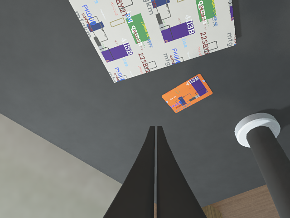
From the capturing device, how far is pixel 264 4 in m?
0.288

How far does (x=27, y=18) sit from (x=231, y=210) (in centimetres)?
278.2

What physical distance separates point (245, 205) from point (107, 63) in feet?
8.578

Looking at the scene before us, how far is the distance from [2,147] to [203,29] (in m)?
0.608

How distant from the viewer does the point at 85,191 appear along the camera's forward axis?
0.710 metres

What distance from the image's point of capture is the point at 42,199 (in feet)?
1.948

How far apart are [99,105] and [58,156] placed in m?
0.384

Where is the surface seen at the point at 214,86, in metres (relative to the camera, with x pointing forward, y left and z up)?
(0.380, -0.133, 0.042)

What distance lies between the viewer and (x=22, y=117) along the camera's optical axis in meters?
0.454

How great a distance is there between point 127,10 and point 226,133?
0.330m

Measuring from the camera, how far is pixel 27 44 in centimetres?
34.9

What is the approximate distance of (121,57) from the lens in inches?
13.46

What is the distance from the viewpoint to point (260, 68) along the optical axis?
1.149ft

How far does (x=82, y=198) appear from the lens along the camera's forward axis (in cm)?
68.9

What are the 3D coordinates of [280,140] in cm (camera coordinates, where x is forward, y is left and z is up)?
(46.1, -31.9, -7.4)

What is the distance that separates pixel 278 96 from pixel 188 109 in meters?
0.177

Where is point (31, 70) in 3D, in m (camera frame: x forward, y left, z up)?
(0.379, 0.204, 0.070)

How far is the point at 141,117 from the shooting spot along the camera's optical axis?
0.438 meters
